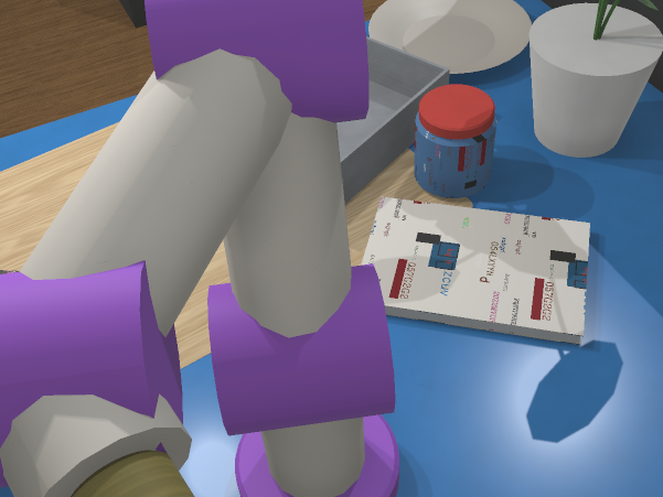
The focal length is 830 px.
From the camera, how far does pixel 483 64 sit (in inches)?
42.45

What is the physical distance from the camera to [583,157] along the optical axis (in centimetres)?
96.2

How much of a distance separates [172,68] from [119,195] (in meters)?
0.078

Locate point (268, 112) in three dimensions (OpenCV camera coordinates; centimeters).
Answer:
(-3.4, -7.2, 44.4)

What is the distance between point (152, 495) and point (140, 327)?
0.072 metres

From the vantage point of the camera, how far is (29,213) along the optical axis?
95.1 centimetres

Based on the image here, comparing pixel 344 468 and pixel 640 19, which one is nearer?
pixel 344 468

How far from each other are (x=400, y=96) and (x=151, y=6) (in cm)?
65.3

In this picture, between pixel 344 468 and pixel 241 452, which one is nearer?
pixel 344 468

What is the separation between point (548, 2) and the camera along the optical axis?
46.60 inches

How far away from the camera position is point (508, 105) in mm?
1037

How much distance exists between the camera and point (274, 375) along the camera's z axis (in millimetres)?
518

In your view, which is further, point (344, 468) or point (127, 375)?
point (344, 468)

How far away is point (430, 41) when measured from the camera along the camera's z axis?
1.136 metres

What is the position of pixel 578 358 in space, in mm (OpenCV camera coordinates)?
(230, 103, 771)

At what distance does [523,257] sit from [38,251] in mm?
554

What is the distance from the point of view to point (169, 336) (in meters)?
0.438

